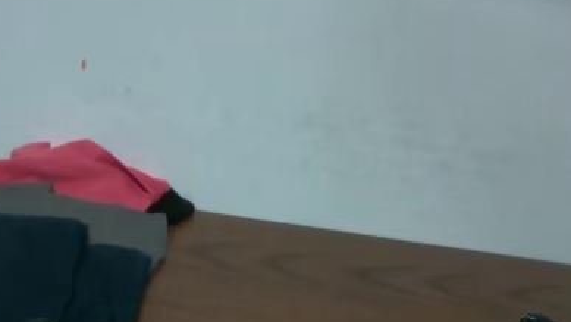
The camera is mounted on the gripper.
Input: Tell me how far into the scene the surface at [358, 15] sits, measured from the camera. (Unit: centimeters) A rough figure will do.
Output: 57 centimeters
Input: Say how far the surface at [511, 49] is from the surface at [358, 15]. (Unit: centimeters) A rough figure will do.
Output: 20 centimeters
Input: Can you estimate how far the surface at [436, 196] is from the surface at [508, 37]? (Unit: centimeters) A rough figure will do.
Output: 22 centimeters
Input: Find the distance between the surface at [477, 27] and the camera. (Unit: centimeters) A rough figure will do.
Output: 58 centimeters
